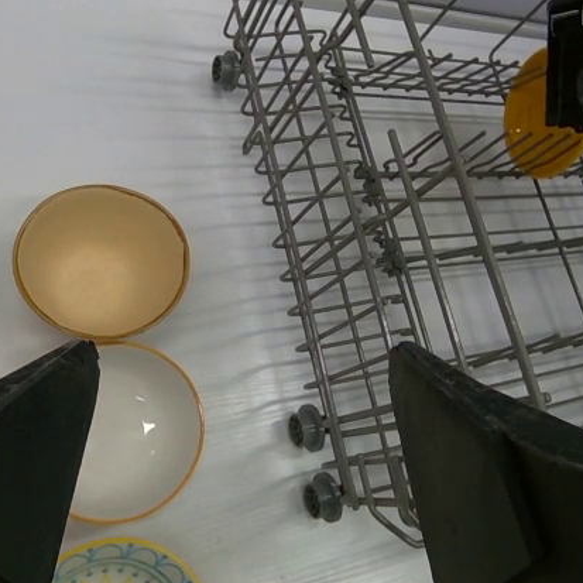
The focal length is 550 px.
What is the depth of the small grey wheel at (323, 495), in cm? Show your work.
True size: about 3.2 cm
Edges: (323, 472), (323, 518)
Size in the image = 518 - 472 = 46 px
Distance from the camera = focal length * true size / size in the image = 550 * 3.2 / 46 = 38.3 cm
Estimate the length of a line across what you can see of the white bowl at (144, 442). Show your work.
True size: about 10.6 cm
Edges: (129, 519), (157, 352)
Size in the image = sqrt((157 - 129)^2 + (519 - 352)^2) = 169 px
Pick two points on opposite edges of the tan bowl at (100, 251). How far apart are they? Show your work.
True size: about 11.2 cm
Edges: (19, 234), (184, 289)
Size in the image = sqrt((184 - 19)^2 + (289 - 234)^2) = 174 px
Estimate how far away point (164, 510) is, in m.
0.383
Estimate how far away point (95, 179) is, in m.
0.448
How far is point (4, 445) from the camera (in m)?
0.097
